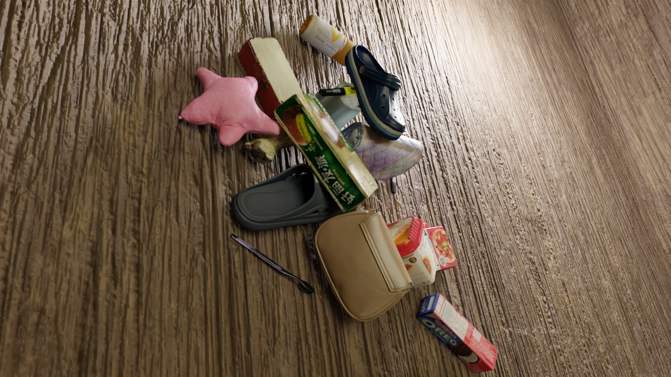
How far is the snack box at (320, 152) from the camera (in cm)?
94.6
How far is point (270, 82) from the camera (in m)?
0.98
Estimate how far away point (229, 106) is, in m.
0.87
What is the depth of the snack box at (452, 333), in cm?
106.6
